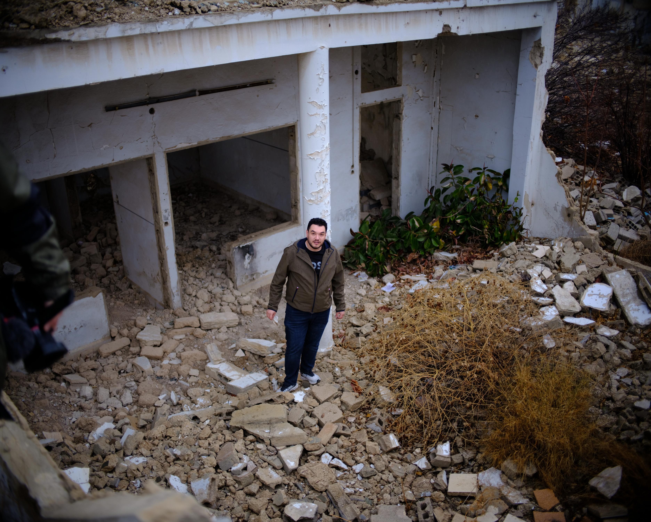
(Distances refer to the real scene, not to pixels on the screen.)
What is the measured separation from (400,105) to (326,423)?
5.49 metres

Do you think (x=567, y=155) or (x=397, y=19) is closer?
(x=397, y=19)

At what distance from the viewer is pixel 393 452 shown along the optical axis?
4.67 meters

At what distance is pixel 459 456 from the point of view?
177 inches

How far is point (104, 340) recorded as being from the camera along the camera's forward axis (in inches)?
243

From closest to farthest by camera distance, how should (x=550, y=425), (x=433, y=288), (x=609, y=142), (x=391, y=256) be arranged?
1. (x=550, y=425)
2. (x=433, y=288)
3. (x=391, y=256)
4. (x=609, y=142)

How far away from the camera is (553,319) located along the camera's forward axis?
586cm

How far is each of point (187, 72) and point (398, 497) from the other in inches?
189

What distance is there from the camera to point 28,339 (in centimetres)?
228

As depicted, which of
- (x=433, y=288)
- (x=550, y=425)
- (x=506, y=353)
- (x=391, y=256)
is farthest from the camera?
(x=391, y=256)

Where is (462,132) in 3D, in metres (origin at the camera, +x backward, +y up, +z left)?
(-8.84, 2.09, -2.23)

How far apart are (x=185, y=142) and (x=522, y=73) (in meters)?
4.84

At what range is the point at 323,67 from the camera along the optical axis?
207 inches

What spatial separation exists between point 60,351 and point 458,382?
143 inches

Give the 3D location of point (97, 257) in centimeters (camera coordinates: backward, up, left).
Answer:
(-780, 6, 328)

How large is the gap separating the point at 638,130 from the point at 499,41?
385cm

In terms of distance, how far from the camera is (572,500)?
13.0 ft

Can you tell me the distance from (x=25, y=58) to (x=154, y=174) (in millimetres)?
2753

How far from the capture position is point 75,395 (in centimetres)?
530

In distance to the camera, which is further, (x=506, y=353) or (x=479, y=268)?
(x=479, y=268)

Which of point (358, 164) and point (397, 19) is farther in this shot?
point (358, 164)

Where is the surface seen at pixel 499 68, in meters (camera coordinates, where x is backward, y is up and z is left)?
(-8.07, 2.86, -2.60)

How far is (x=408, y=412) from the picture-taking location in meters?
4.88
